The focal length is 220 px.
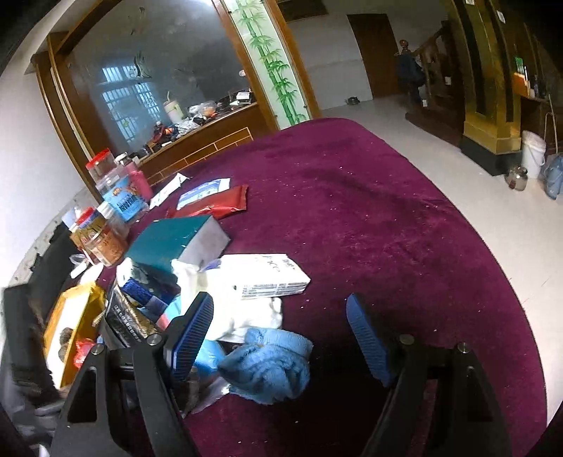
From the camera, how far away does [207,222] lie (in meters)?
0.241

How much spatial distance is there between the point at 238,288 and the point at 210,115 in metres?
1.195

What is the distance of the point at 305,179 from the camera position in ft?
1.099

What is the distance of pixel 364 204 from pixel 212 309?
0.679ft

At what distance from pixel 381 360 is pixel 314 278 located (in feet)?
0.426

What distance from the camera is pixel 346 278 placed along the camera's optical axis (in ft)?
0.595

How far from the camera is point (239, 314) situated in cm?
15.5

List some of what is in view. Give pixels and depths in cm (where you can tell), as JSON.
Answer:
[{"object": "maroon cloth", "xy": [369, 218], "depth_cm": 22.3}, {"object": "white carton", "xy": [267, 274], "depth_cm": 16.7}, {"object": "red packet", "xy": [215, 207], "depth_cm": 33.4}, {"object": "yellow bag", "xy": [70, 323]}, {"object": "white cloth", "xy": [246, 313], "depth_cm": 15.6}, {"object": "blue towel", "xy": [271, 362], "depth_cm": 11.2}]

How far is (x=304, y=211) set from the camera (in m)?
0.276

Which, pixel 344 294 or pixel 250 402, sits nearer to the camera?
pixel 250 402

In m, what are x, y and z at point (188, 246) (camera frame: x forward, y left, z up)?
(0.216, 0.097, -0.010)

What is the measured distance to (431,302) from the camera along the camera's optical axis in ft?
0.435

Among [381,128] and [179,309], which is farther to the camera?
[381,128]

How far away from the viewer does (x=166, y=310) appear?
174 mm

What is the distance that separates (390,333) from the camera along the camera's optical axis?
7.3cm

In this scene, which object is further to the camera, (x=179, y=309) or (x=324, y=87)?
(x=324, y=87)

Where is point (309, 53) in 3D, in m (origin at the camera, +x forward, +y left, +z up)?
(2.858, -0.518, 3.319)

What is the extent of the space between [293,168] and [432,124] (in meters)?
2.613
